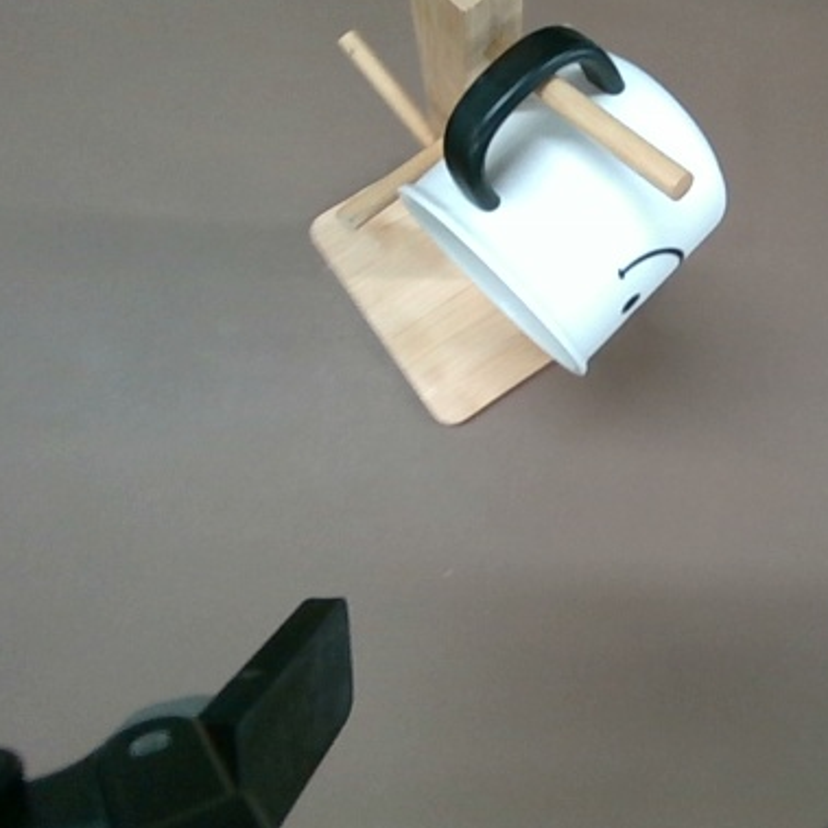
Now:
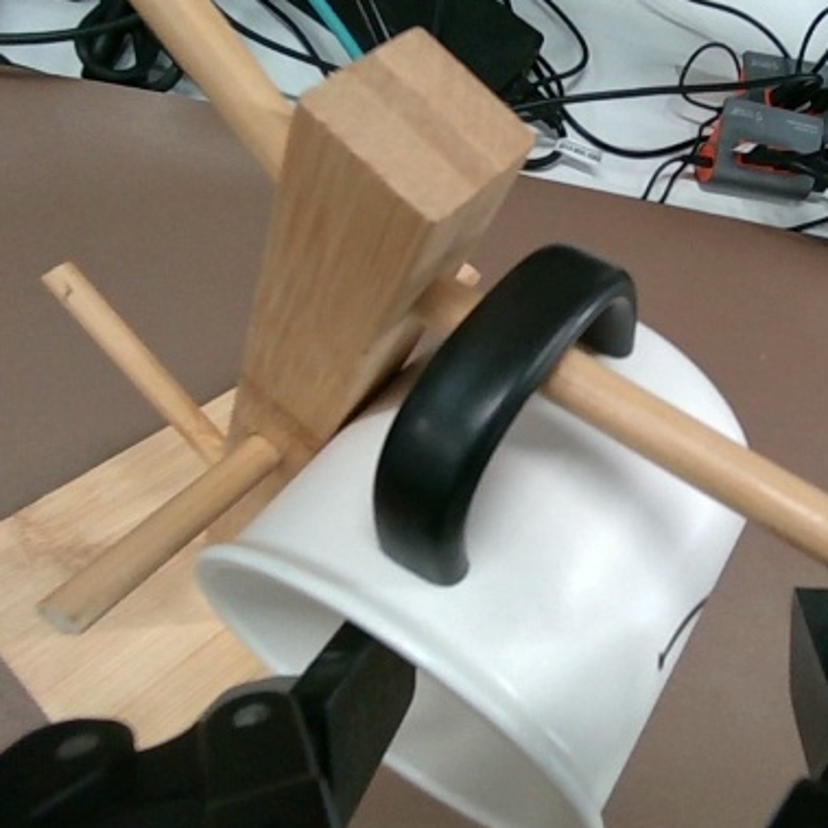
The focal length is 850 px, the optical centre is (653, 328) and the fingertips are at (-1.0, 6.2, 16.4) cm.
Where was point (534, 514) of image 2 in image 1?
[548, 177]
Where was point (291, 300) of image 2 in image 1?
[431, 52]
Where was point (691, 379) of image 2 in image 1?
[664, 109]
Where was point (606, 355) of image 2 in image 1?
[604, 92]
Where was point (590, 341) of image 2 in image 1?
[596, 84]
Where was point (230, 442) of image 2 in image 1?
[433, 138]
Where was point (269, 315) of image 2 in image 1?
[426, 61]
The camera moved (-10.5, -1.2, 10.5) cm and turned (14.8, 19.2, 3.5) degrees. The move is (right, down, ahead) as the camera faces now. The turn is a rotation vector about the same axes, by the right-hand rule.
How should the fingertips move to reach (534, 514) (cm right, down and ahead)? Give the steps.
Match in image 1: (548, 177)
Lens distortion: small
With the camera's turn undone = (548, 177) rotated by (-14.8, -19.2, -3.5) degrees = (233, 413)
Shift in x = 233 − 534 = -301 px
Pixels from centre = 233 − 653 = -420 px
Depth = (focal length × move right − pixels from centre × move ahead) / shift = (850 × (-10.5) − (-420) × 10.5) / (-301) = (-8925 − (-4410)) / (-301) = -4515 / (-301) = 15.0 cm
Right of the camera = (x − centre x) × depth / focal length = (534 − 653) × 15.0 / 850 = -2.1 cm
Down from the camera = (y − centre y) × depth / focal length = (514 − 328) × 15.0 / 850 = 3.3 cm
From the fingertips = (right, down, depth) − fingertips = (-2.1, 3.3, 15.0) − (-1.0, 6.2, 16.4) = (-1.1, -2.9, -1.4) cm
Between the fingers? no
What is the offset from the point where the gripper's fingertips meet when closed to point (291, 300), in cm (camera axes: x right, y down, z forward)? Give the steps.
Match in image 1: (431, 52)
Lens distortion: small
With the camera's turn undone = (431, 52) rotated by (-14.8, -19.2, -3.5) degrees = (91, 282)
Shift in x = 91 − 291 = -200 px
Pixels from centre = 91 − 653 = -562 px
Depth = (focal length × move right − pixels from centre × move ahead) / shift = (850 × (-10.5) − (-562) × 10.5) / (-200) = (-8925 − (-5901)) / (-200) = -3024 / (-200) = 15.1 cm
Right of the camera = (x − centre x) × depth / focal length = (291 − 653) × 15.1 / 850 = -6.4 cm
Down from the camera = (y − centre y) × depth / focal length = (300 − 328) × 15.1 / 850 = -0.5 cm
From the fingertips = (right, down, depth) − fingertips = (-6.4, -0.5, 15.1) − (-1.0, 6.2, 16.4) = (-5.4, -6.7, -1.3) cm
Between the fingers? no
